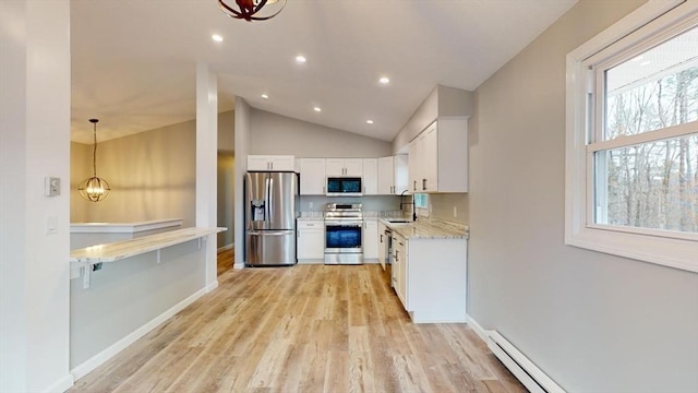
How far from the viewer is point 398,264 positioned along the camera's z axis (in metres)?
3.90

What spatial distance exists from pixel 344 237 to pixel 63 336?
4447 mm

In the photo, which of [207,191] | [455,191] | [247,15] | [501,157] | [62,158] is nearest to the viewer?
[247,15]

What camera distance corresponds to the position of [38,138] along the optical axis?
202 cm

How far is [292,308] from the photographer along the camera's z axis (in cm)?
387

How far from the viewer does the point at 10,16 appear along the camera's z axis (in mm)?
1877

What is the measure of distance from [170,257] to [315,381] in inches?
88.2

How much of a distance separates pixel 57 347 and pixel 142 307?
95cm

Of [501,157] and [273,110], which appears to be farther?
[273,110]

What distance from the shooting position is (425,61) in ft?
9.84

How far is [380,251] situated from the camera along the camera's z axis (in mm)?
6051

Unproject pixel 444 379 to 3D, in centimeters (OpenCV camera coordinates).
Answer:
(67, 129, 234)

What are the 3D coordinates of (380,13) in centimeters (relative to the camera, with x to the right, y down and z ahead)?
(23, -136, 247)

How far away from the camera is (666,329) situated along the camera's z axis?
4.41ft

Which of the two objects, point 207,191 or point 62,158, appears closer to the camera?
point 62,158

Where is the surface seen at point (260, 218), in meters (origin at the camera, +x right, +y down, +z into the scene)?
(-1.61, 0.41, 6.03)

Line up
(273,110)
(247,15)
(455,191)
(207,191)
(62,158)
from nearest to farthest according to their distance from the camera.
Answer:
(247,15)
(62,158)
(455,191)
(207,191)
(273,110)

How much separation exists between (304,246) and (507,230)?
14.2 ft

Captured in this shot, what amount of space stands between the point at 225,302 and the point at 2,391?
7.35 feet

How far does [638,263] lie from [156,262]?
375 centimetres

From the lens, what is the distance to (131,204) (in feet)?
24.9

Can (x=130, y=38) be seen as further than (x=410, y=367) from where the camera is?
Yes

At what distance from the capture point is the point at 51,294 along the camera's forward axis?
6.92ft
